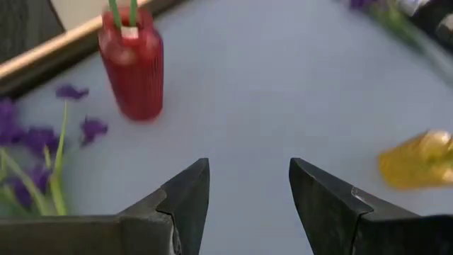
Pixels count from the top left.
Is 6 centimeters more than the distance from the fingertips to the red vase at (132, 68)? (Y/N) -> N
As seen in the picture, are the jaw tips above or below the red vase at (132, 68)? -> below
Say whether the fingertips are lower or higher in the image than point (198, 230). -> higher
